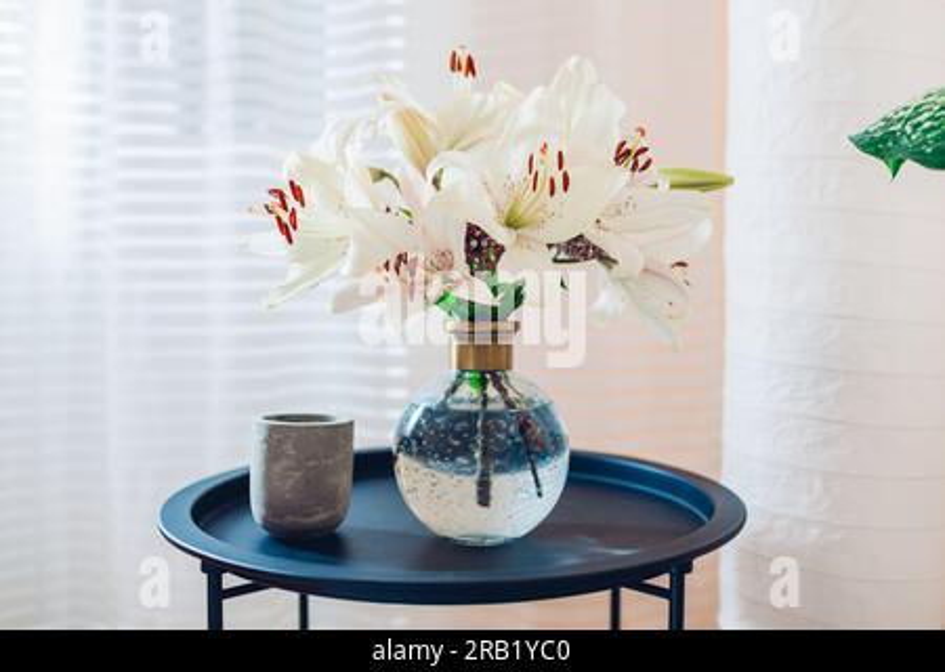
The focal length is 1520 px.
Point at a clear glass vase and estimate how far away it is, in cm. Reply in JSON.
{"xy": [481, 450], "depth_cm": 116.9}
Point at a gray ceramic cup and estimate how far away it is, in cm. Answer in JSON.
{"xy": [301, 473], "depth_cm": 119.3}
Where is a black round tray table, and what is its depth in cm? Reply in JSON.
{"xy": [437, 572], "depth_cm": 110.5}
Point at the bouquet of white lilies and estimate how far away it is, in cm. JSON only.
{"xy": [490, 204], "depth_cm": 108.9}
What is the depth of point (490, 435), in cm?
117.1
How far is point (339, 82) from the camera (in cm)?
157.5
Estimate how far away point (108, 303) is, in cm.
150.5
